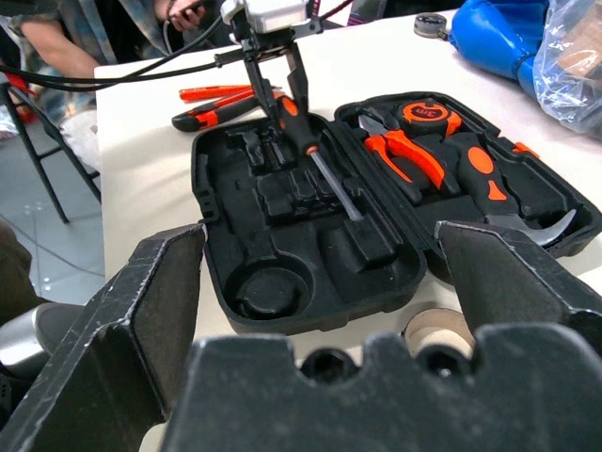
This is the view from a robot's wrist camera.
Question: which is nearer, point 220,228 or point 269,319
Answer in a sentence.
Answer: Point 269,319 is closer to the camera.

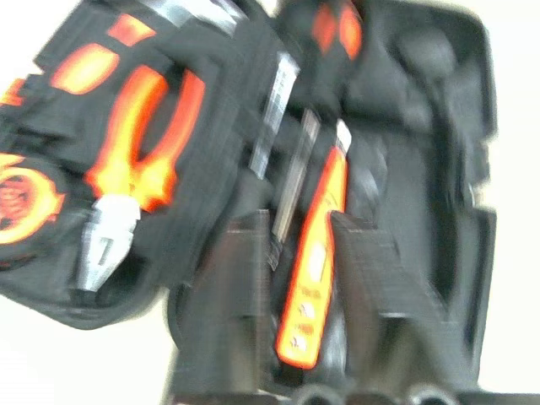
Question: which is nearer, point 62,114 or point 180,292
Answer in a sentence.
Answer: Point 180,292 is closer to the camera.

